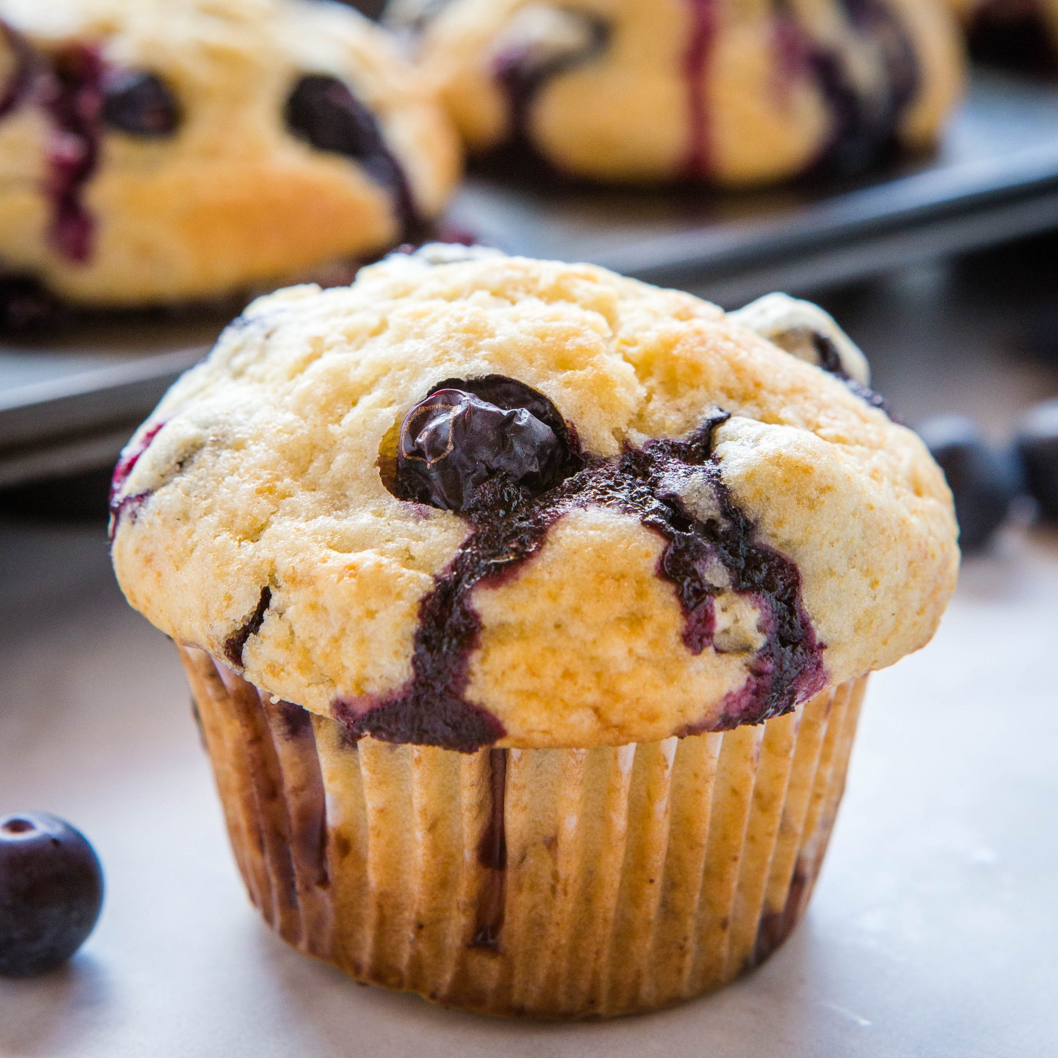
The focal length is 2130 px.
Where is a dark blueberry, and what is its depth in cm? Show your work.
Location: (477, 447)
Edge pixels: (397, 459), (560, 434)
Size in the image = √((560 − 397)² + (459 − 434)²) = 165 px
True size ≈ 1.5 cm
Depth = focal length × true size / size in the image = 2130 × 1.5 / 165 = 19.4 cm
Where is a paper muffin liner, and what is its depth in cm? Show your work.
Location: (530, 850)
Edge pixels: (229, 828), (816, 866)
Size in the image = √((816 − 229)² + (866 − 828)²) = 588 px
True size ≈ 5.7 cm
Depth = focal length × true size / size in the image = 2130 × 5.7 / 588 = 20.6 cm
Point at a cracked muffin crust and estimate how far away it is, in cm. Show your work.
Location: (531, 507)
Edge pixels: (119, 488), (950, 526)
Size in the image = √((950 − 119)² + (526 − 488)²) = 832 px
True size ≈ 7.6 cm
Depth = focal length × true size / size in the image = 2130 × 7.6 / 832 = 19.5 cm
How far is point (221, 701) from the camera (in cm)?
20.8
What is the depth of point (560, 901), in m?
0.201
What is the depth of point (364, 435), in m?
0.198
